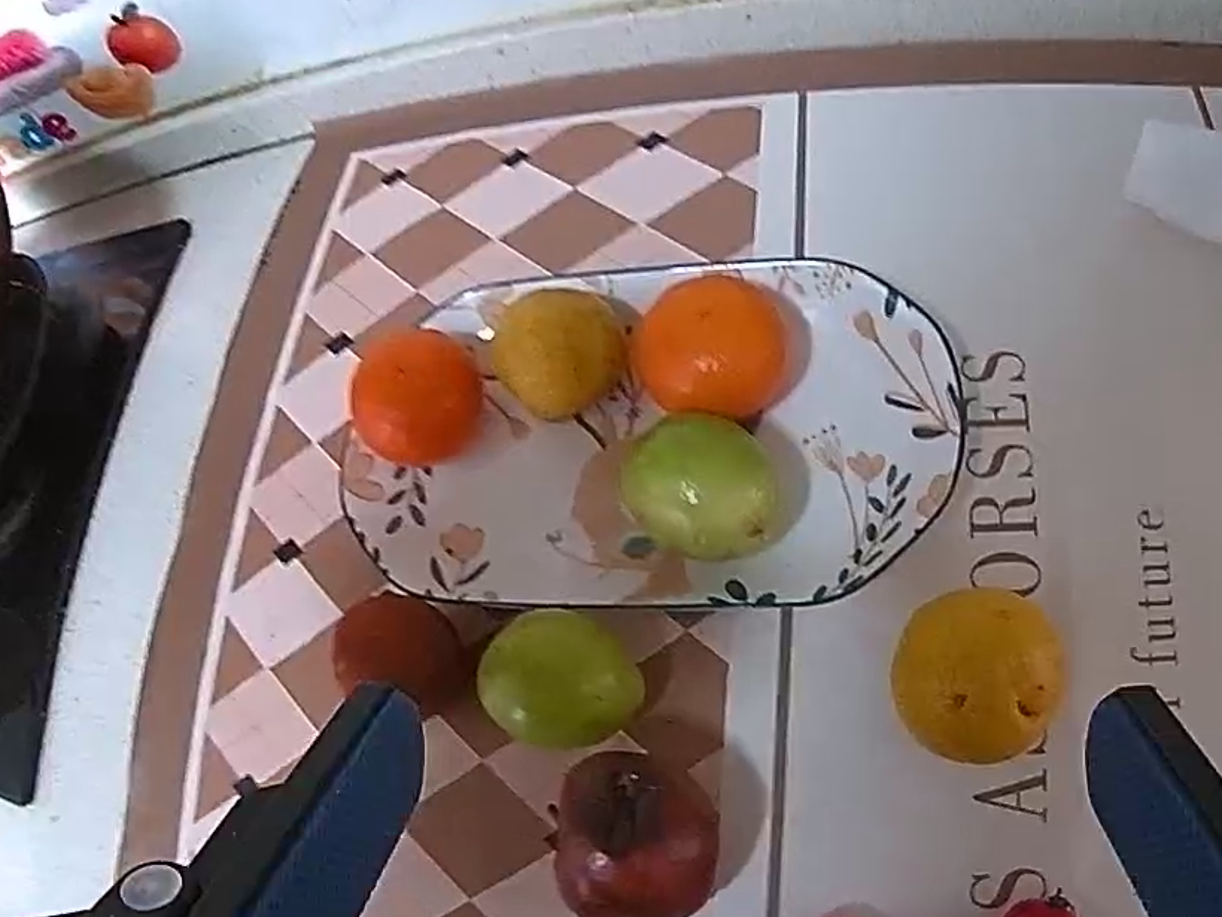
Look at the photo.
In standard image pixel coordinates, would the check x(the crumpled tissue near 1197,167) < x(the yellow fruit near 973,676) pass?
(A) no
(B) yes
(A) no
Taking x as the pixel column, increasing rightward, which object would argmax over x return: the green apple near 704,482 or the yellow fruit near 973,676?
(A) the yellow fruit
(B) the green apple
(A) the yellow fruit
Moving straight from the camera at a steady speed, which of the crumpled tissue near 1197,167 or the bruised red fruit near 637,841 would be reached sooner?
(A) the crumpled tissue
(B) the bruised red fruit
(B) the bruised red fruit
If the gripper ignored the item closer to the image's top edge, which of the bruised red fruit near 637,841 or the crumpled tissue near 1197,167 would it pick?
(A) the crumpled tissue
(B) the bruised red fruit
(B) the bruised red fruit
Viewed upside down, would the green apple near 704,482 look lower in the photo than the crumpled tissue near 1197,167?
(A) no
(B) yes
(A) no
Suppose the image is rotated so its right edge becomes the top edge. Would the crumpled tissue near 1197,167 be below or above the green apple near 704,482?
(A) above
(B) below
(A) above
